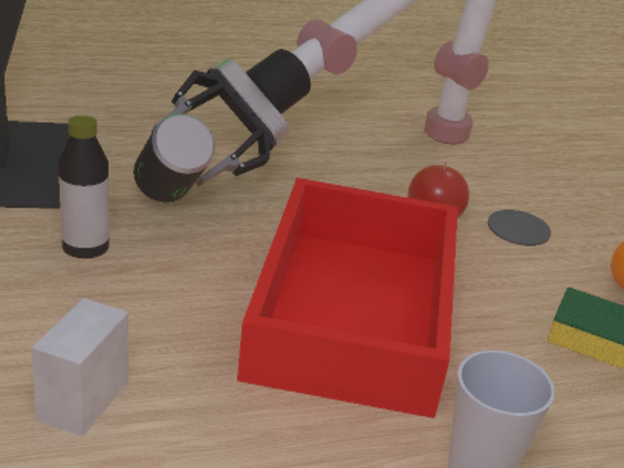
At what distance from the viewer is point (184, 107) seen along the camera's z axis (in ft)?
3.742

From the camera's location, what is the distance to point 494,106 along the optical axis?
1591 mm

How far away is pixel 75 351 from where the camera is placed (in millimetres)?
803

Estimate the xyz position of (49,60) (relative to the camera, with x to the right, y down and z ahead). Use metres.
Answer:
(-0.423, -0.280, 1.528)

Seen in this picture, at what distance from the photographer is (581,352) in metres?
1.019

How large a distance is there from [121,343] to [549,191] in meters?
0.732

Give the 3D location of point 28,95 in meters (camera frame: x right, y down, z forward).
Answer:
(-0.422, -0.206, 1.410)

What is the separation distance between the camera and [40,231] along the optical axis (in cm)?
110.7

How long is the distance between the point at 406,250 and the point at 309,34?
326 millimetres

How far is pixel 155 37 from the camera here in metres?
1.668

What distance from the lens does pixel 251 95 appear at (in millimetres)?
1169

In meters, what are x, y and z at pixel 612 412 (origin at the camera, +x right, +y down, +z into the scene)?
(0.312, 0.185, 0.944)

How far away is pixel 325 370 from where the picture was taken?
89.7cm

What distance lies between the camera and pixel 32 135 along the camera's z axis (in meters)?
1.285
